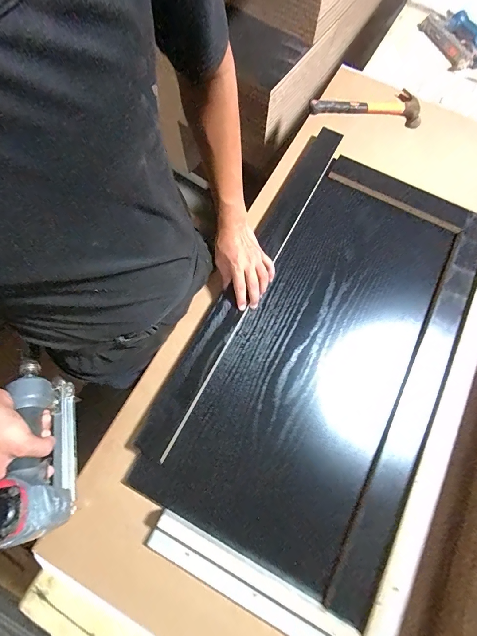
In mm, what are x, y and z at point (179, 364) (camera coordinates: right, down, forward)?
(-105, 83, 559)

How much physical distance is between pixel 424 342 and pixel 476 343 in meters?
0.106

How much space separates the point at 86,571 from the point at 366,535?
433 millimetres

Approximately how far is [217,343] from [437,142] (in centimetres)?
86.0

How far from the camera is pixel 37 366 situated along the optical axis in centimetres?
47.5

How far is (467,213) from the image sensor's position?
25.96 inches

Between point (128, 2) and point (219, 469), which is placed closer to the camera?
point (128, 2)

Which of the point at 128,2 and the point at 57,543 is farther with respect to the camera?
the point at 57,543

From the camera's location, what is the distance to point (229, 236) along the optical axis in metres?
0.558

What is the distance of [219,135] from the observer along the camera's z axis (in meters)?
0.445

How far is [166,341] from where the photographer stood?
584 millimetres

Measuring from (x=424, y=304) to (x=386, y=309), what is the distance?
7.4cm

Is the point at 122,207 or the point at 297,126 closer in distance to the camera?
the point at 122,207

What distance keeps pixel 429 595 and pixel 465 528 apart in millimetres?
125

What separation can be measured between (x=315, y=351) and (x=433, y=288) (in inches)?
11.23

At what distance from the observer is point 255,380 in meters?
0.560

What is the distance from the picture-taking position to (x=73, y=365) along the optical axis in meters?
0.487

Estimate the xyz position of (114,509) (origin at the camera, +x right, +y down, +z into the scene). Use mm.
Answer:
(-202, 311, 508)

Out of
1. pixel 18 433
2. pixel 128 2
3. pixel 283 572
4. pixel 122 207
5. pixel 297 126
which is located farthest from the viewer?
pixel 297 126

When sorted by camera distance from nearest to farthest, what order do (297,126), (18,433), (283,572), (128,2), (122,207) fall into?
(128,2)
(122,207)
(18,433)
(283,572)
(297,126)

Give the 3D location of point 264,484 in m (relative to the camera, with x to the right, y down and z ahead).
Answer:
(0.042, 0.270, 0.511)

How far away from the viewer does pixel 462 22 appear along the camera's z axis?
0.929m

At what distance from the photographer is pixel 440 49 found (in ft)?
2.942
